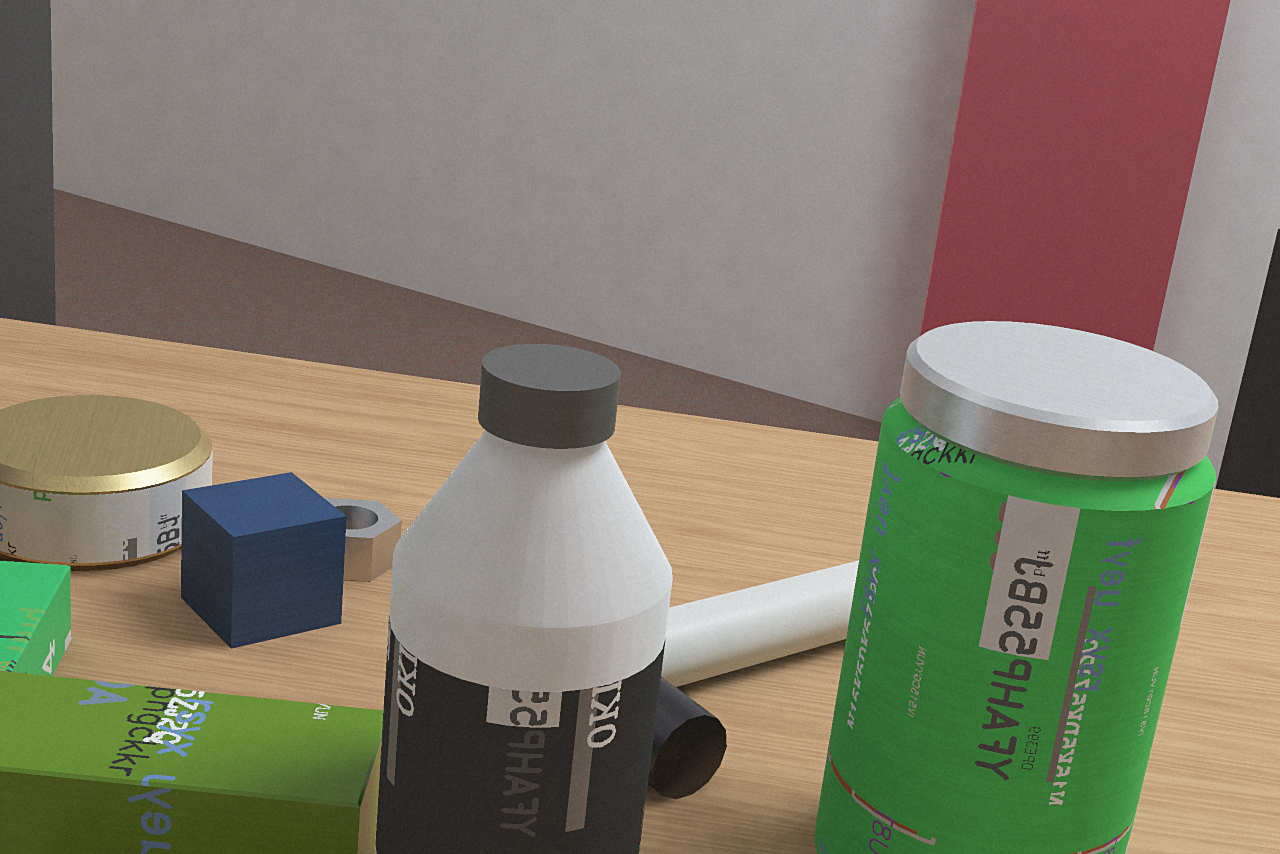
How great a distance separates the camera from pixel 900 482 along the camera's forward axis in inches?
16.65

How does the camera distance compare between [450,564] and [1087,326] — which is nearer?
[450,564]

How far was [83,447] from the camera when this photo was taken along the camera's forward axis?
606 mm

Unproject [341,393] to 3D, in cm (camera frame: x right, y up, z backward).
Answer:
(-13.3, 1.5, -77.9)

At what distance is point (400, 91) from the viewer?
10.350ft

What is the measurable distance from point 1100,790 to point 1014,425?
0.325ft

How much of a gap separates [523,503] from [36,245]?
119.1 cm

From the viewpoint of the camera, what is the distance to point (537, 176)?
10.029 ft

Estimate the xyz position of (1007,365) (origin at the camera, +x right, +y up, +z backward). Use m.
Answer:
(0.089, 0.015, -0.426)

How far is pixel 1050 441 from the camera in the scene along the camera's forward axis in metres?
0.397

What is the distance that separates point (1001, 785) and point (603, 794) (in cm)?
10.3

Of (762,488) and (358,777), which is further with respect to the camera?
(762,488)

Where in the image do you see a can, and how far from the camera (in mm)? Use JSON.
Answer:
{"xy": [96, 480], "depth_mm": 584}

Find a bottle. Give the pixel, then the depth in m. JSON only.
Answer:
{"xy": [525, 630], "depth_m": 0.365}

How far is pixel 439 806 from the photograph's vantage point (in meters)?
0.385

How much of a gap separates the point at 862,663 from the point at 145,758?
0.178 metres

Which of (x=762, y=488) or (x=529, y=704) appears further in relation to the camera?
(x=762, y=488)

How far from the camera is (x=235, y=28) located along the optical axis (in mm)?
3306

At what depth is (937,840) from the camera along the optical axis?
0.434 meters
